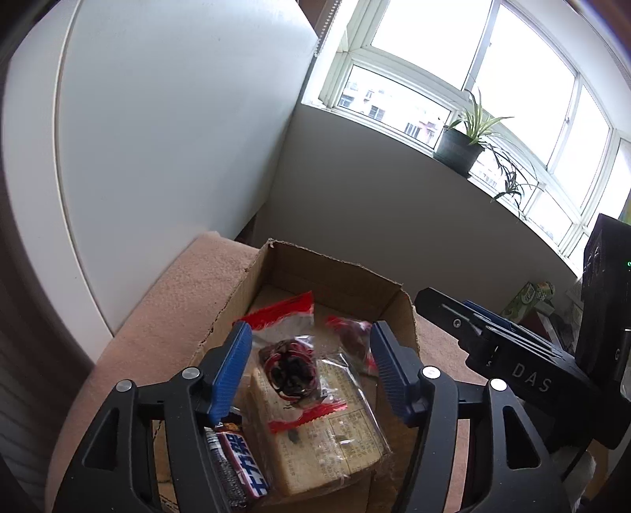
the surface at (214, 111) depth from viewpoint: 225 millimeters
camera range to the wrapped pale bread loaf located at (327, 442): 128 millimeters
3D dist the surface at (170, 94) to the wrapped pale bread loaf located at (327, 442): 290 millimeters
